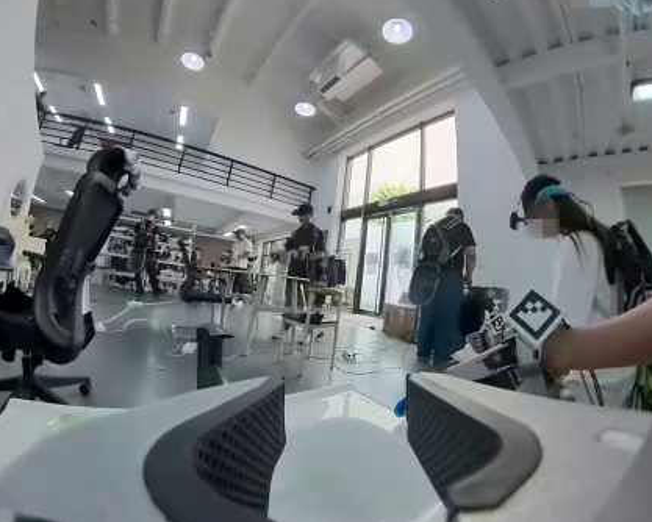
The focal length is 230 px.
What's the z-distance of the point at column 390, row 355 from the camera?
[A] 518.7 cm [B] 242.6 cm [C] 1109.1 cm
[B] 242.6 cm
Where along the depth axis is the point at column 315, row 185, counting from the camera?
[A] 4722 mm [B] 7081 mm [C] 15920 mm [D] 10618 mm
[B] 7081 mm
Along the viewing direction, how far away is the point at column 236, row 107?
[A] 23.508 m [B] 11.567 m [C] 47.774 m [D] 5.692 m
[D] 5.692 m
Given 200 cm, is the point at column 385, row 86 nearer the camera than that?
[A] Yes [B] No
[B] No
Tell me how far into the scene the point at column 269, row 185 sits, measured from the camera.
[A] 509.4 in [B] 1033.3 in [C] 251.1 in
[C] 251.1 in
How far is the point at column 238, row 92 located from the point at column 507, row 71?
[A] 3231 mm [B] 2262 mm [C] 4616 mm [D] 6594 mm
[D] 6594 mm
